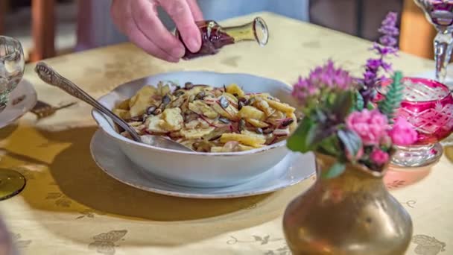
Prompt: What's the minimum gripper opening that fits around the flower bouquet located at <353, 111>? Reply in plain English.
Response: From the image, the width of the flower bouquet located at <353, 111> is estimated at 0.4ft.

Prompt: How long is the metal spoon located at <101, 108> from one end to the other? Reply in plain English.
Response: The physical length of the metal spoon located at <101, 108> comes to roughly 0.7ft.

Prompt: the sliced potato located at <243, 139> vs the white serving bowl located at <197, 161>, which is bigger irl
Reply in plain English.
Response: Physically, out of the white serving bowl located at <197, 161> and the sliced potato located at <243, 139>, the larger is the white serving bowl.

Prompt: Distance of the flower bouquet located at <353, 111> from the lens? Reply in plain English.
Response: Along the camera's viewing axis, the flower bouquet located at <353, 111> is 3.2ft out.

Prompt: How far off is the white ceramic dish located at <159, 186> from whoever took this picture? Reply in plain English.
Response: The distance from the camera to the white ceramic dish located at <159, 186> is 4.0ft.

Prompt: Compute the real length of the white ceramic dish located at <159, 186>. Reply in plain English.
Response: End to end, the white ceramic dish located at <159, 186> spans about 0.8ft.

